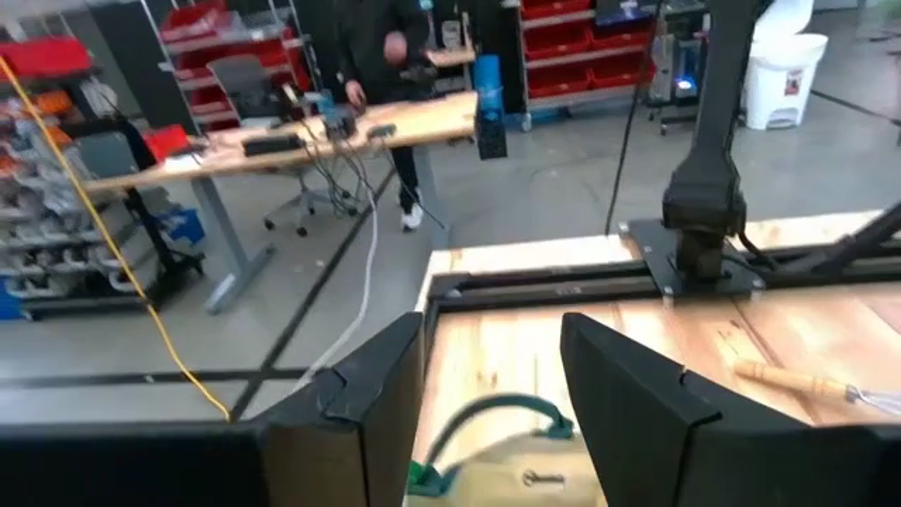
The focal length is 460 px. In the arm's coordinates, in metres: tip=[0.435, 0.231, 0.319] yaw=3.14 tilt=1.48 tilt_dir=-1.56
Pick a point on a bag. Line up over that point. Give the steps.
Bag: pixel (524, 476)
Spot straight below the gripper: below the image
Offset right in the image ≈ -0.004 m
Offset up in the image ≈ 0.117 m
Image right, in the arm's axes = (cos(yaw), sin(yaw)) = (cos(3.14), sin(3.14)) = (-1.000, 0.002)
Image up, in the arm's axes = (-sin(yaw), cos(yaw)) = (-0.002, -1.000)
Move = offset right × image right + offset up × image up = -0.004 × (-1.000, 0.002) + 0.117 × (-0.002, -1.000) = (0.004, -0.117) m
Target = tip + move = (0.435, 0.231) + (0.004, -0.117) = (0.439, 0.114) m
Distance to move = √(0.004² + (-0.117)²) = 0.117 m
Lined up before the move (within 0.02 m)? 0.117 ≥ 0.02, so no
